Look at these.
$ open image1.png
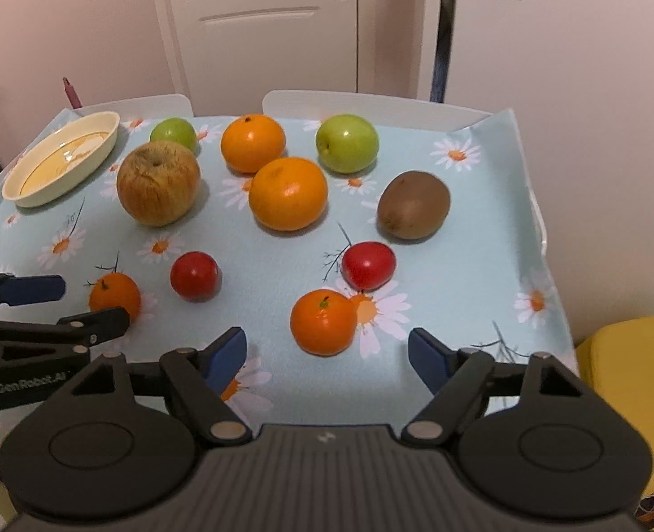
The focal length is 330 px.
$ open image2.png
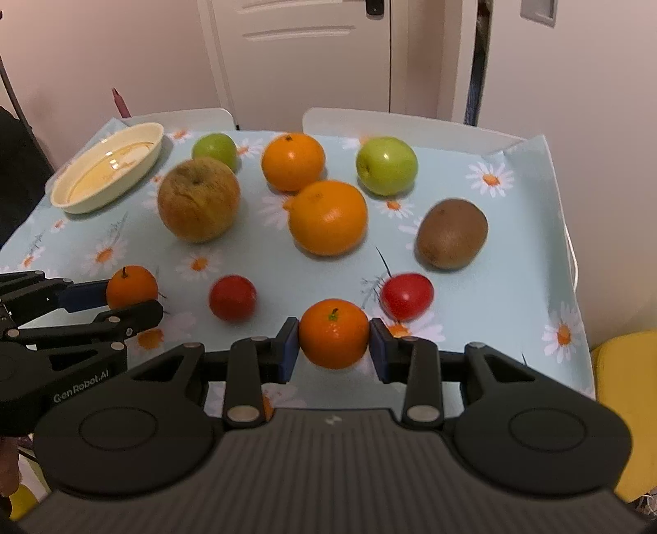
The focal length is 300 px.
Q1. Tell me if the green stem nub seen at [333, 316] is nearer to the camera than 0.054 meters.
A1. No

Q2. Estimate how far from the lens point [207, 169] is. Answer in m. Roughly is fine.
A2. 0.23 meters

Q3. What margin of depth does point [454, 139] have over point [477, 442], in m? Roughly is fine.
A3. 0.26 meters

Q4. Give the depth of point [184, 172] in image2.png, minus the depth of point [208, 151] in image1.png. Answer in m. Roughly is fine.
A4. -0.11 meters

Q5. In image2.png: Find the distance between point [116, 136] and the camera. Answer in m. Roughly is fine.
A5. 0.39 meters

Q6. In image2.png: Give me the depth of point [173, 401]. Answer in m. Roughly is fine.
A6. 0.06 meters

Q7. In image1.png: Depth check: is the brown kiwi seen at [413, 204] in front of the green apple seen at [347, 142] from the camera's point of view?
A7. Yes

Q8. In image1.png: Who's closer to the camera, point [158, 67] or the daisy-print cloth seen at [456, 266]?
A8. The daisy-print cloth seen at [456, 266]

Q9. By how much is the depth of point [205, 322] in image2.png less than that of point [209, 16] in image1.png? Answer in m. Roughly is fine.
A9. 0.77 meters

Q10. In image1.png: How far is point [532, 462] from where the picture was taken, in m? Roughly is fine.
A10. 0.04 meters

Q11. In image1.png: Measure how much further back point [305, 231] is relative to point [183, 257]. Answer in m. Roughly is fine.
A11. 0.05 meters

